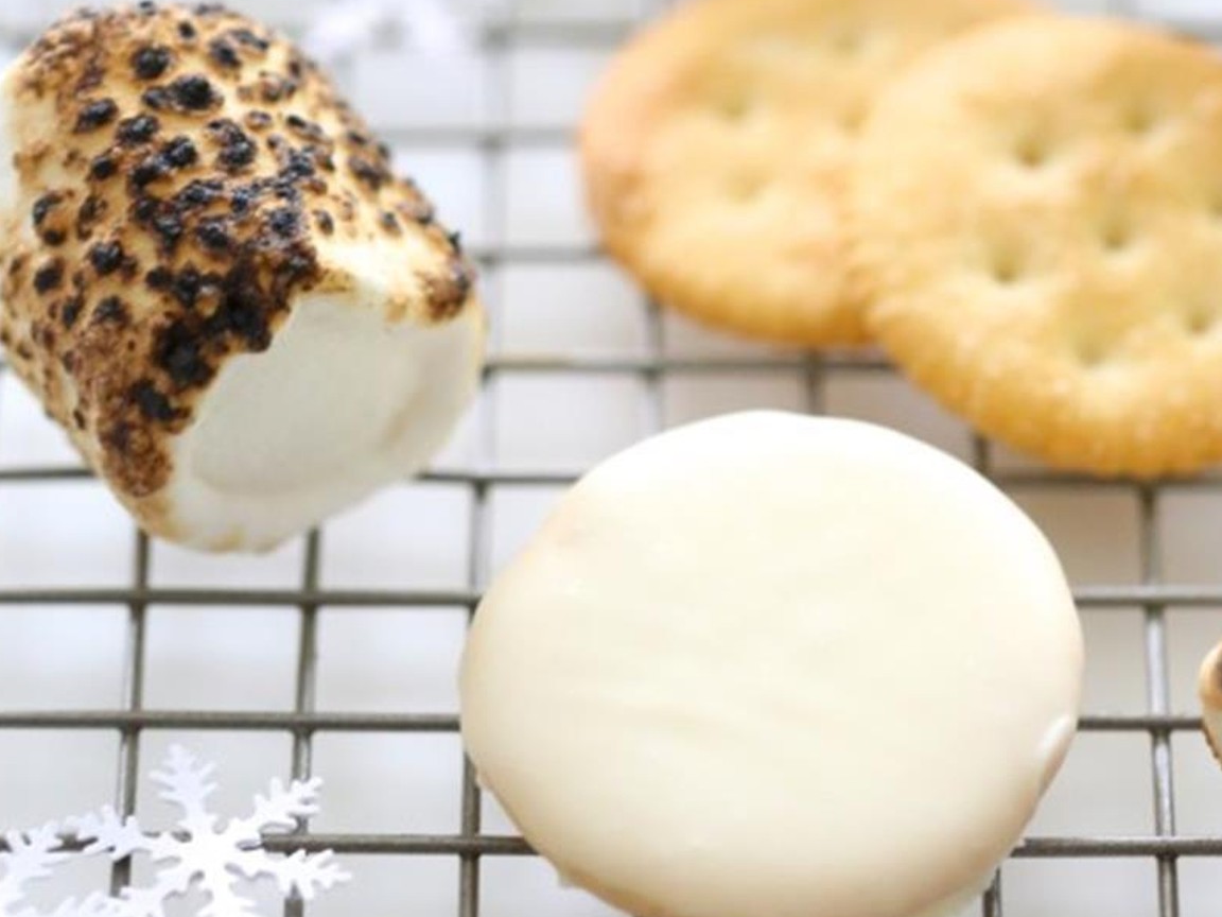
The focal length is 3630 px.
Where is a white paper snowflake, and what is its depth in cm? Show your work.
Pixel: (212, 851)
Edges: (77, 833), (332, 858)
Apparent size = sqrt((332 - 77)^2 + (858 - 833)^2) = 256 px
Physical size ≈ 2.0 cm
Distance from the camera = focal length * physical size / apparent size = 3630 * 2.0 / 256 = 28.4 cm
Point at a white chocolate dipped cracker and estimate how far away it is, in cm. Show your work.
Pixel: (775, 681)
Edges: (461, 704), (1080, 654)
Apparent size = sqrt((1080 - 461)^2 + (704 - 654)^2) = 621 px
Physical size ≈ 4.9 cm
Distance from the camera = focal length * physical size / apparent size = 3630 * 4.9 / 621 = 28.6 cm
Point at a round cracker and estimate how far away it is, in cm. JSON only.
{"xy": [1107, 246], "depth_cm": 32.7}
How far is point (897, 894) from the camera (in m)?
0.280
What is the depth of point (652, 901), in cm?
28.2
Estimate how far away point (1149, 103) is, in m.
0.333
